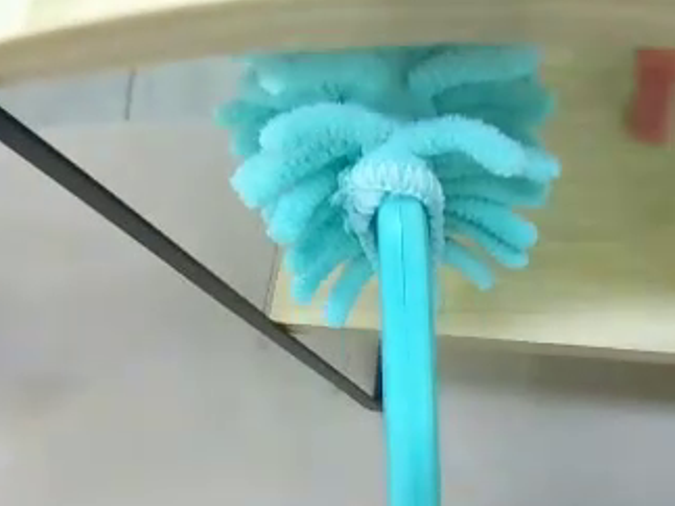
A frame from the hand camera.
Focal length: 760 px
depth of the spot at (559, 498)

0.384 metres.

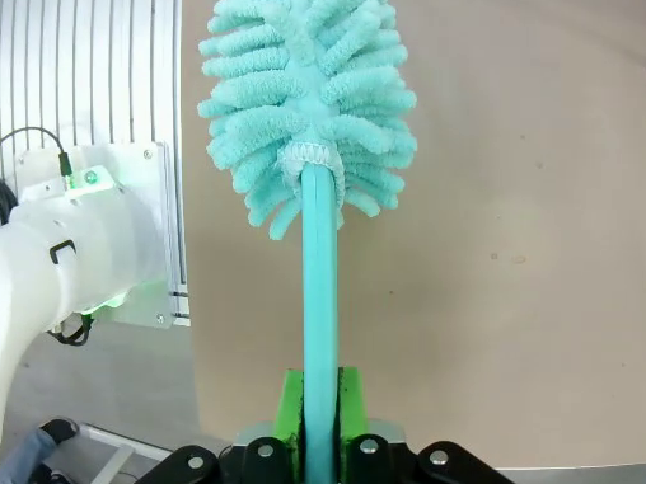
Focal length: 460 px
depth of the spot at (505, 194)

0.345 metres.

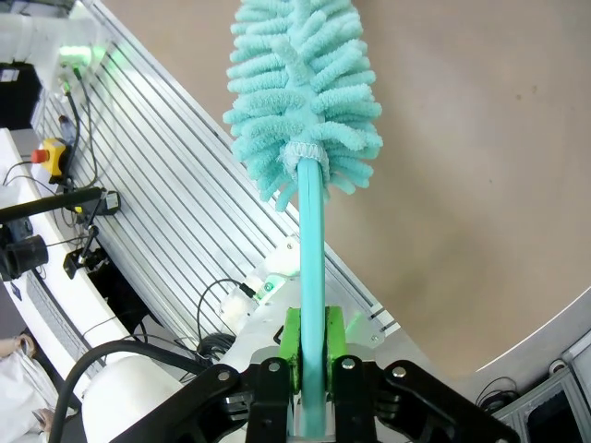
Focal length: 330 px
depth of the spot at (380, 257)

0.362 metres.

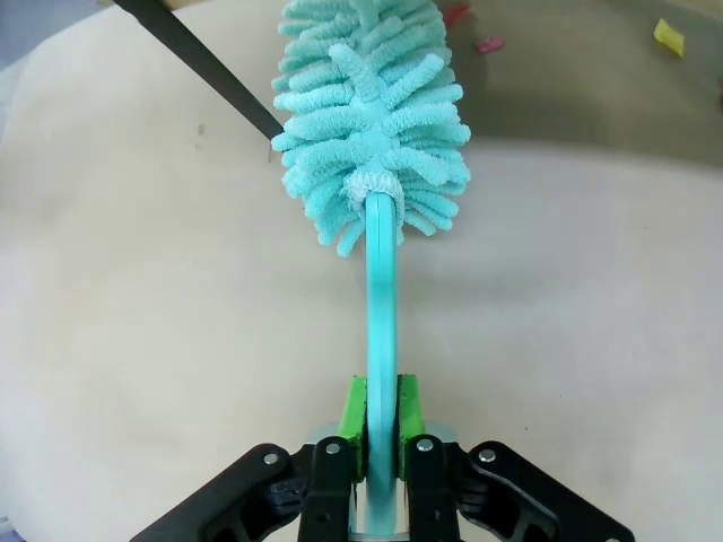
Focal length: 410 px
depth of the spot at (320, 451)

0.102 metres.

